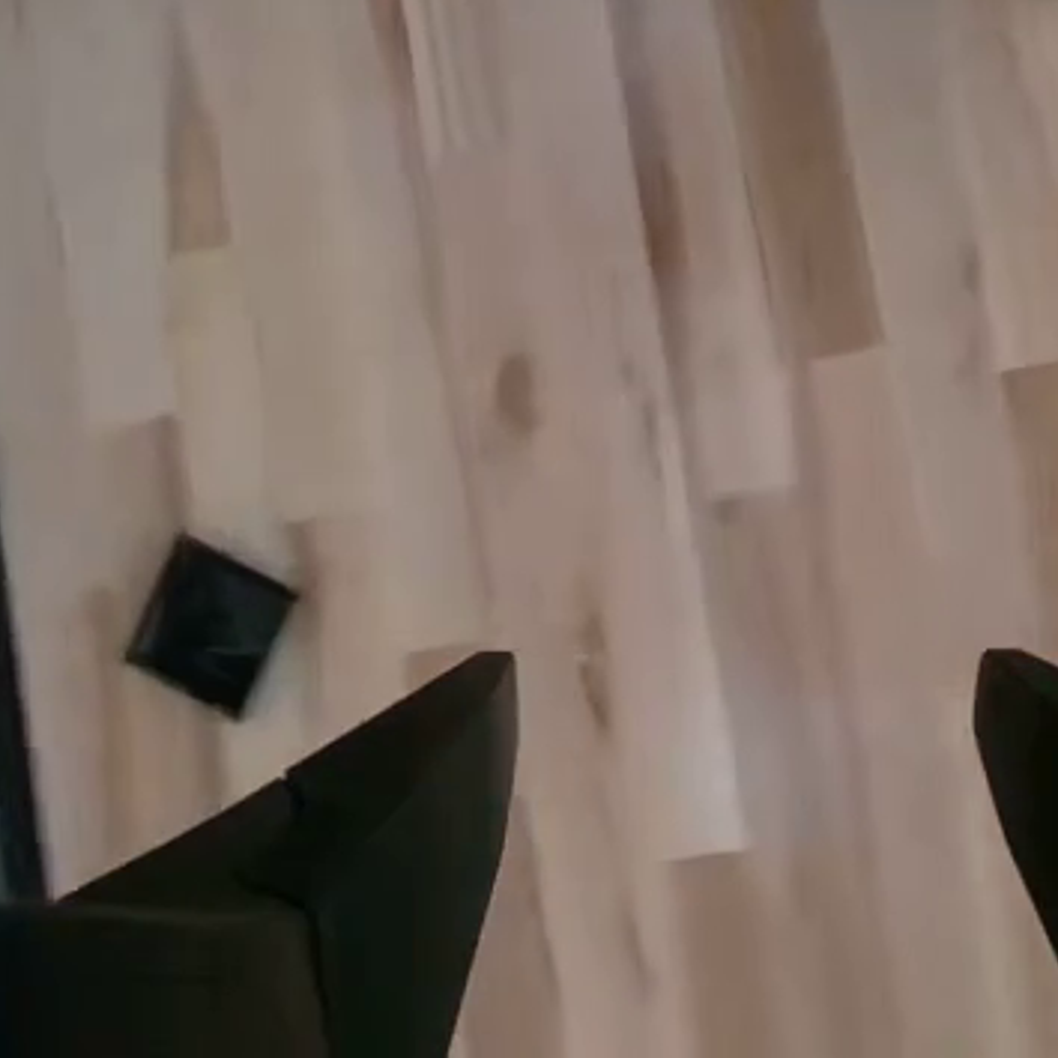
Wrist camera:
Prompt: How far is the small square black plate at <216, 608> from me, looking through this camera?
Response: Roughly 16.1 inches from the viewpoint.

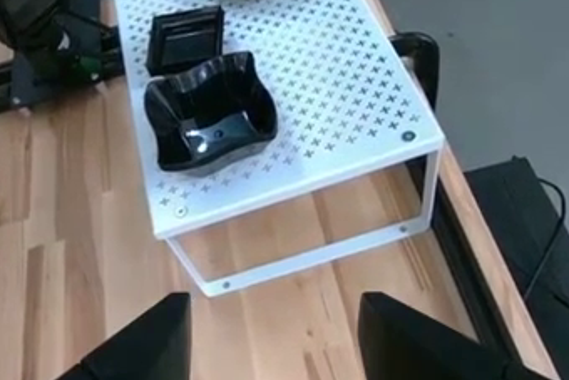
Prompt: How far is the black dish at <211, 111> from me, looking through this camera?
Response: Roughly 16.9 inches from the viewpoint.

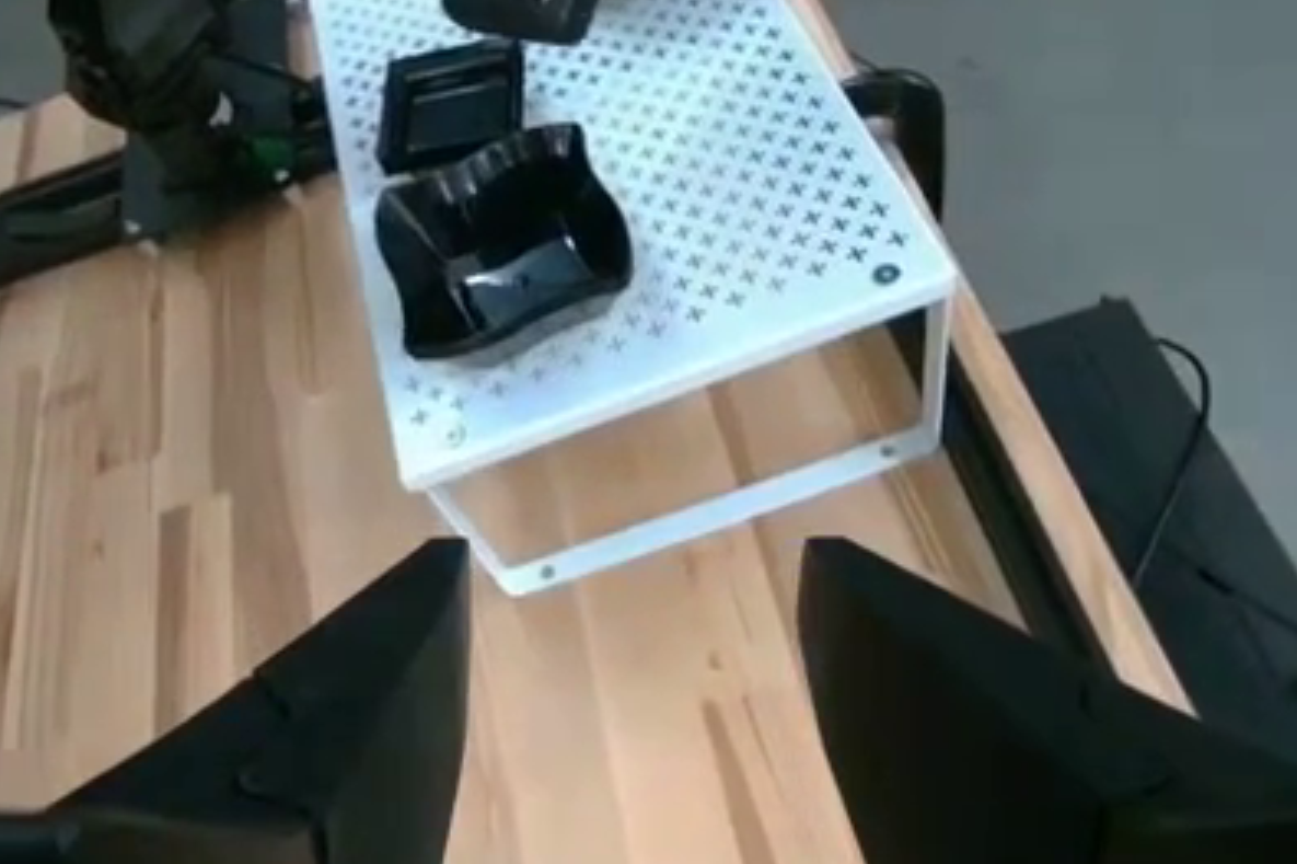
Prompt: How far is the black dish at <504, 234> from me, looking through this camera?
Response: Roughly 17.2 inches from the viewpoint.

